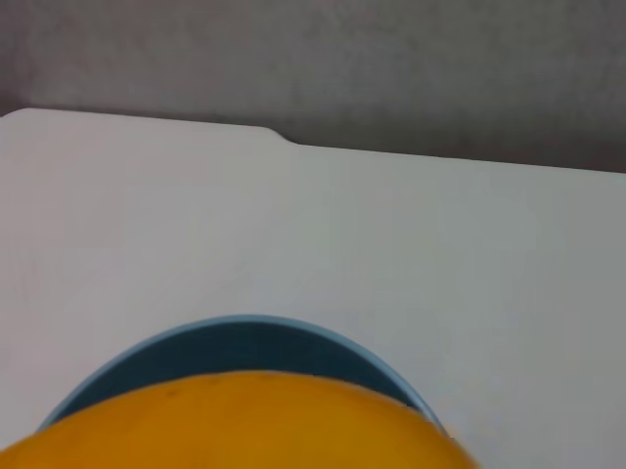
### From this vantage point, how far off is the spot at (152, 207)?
21.9 inches

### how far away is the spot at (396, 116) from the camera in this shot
21.9 inches

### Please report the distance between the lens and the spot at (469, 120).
20.8 inches

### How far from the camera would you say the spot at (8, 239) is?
21.9 inches

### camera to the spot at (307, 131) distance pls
24.2 inches

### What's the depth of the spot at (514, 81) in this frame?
19.2 inches

